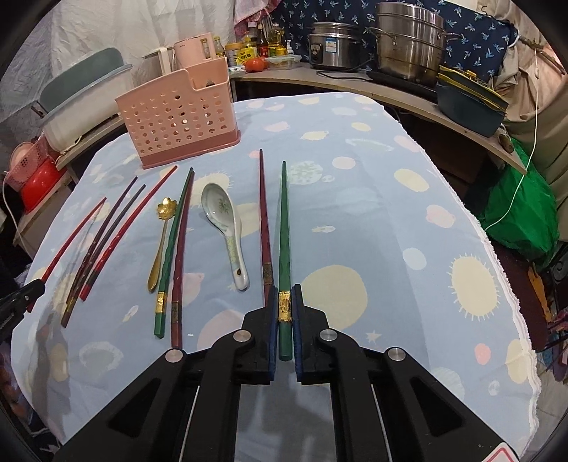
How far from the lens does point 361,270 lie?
166mm

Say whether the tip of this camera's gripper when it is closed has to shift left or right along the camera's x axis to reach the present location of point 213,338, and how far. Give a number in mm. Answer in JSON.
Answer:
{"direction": "left", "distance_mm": 54}

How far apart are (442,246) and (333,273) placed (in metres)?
0.113

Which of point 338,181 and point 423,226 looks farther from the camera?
point 338,181

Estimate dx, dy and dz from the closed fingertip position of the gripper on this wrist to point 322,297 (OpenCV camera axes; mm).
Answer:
(26, 7, 28)

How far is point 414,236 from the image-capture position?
18.0 centimetres

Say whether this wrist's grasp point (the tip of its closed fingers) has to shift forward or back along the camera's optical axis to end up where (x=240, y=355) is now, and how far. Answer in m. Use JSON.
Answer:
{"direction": "back", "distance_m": 0.065}

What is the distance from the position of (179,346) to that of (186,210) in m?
0.155

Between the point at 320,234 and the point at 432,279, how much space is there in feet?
0.353

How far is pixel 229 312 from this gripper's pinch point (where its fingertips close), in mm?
55

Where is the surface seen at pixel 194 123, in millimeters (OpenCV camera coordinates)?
(-139, -177, 283)

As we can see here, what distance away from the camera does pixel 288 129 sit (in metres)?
0.339

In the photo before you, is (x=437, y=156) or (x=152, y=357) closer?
(x=152, y=357)

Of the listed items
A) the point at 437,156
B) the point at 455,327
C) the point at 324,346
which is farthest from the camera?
the point at 437,156

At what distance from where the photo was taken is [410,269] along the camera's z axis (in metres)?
0.160

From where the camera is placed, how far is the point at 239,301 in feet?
0.533

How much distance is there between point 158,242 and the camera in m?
0.210

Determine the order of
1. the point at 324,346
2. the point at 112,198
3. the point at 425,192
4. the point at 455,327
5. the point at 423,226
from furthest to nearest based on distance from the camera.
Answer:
the point at 112,198, the point at 425,192, the point at 423,226, the point at 455,327, the point at 324,346

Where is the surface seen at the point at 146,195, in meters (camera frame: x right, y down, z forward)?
(-0.201, -0.063, 0.269)

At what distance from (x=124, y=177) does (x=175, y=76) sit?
20.8cm

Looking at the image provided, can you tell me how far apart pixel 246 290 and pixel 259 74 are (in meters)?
0.948

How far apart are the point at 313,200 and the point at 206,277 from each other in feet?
0.423

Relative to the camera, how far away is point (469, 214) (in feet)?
0.663

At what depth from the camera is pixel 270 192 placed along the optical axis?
0.791ft

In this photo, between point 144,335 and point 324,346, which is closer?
point 324,346

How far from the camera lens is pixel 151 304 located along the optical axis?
16.4cm

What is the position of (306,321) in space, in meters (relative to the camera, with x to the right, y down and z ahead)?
(0.008, 0.032, 0.082)
